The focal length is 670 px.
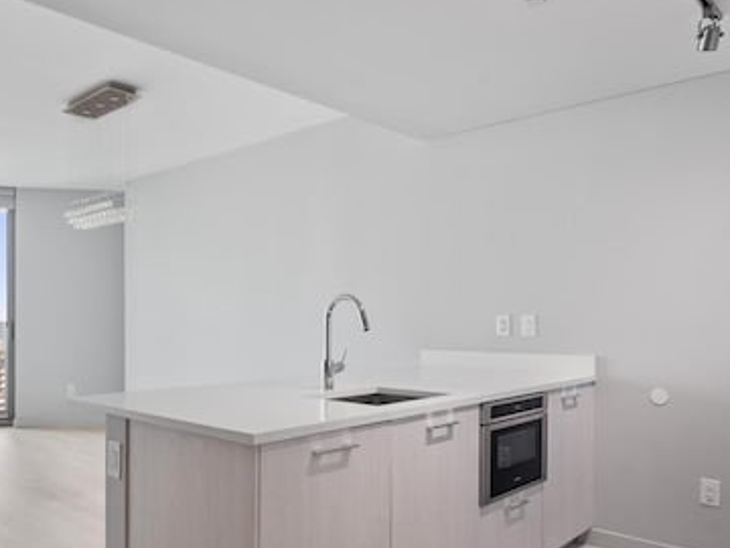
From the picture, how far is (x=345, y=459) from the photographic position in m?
1.94

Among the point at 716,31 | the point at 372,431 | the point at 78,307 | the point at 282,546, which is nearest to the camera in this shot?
the point at 282,546

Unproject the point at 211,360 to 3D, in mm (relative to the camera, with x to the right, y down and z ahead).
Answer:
(-1334, 749, 5667)

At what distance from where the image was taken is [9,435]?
20.2 feet

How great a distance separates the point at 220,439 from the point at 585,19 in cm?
204

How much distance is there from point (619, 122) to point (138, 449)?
2849 mm

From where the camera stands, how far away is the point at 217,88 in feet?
13.2

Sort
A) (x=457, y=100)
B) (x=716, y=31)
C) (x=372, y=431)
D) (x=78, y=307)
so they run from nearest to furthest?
(x=372, y=431)
(x=716, y=31)
(x=457, y=100)
(x=78, y=307)

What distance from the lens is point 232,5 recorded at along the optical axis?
236 centimetres

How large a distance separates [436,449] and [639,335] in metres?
1.64

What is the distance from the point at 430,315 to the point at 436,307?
7 centimetres

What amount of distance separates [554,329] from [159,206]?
159 inches

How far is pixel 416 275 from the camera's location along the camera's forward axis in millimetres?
4312

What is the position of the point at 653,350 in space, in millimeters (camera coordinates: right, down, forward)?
(1384, 383, 3506)

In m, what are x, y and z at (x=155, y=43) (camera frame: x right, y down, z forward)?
(-0.84, -0.91, 2.66)

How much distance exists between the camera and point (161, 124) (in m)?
4.72

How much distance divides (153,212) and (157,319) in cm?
105

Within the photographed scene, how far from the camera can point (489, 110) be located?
3.73 meters

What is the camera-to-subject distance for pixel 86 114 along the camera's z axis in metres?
4.29

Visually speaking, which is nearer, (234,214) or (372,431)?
(372,431)

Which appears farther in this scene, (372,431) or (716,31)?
(716,31)

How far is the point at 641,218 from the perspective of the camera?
3.55 m
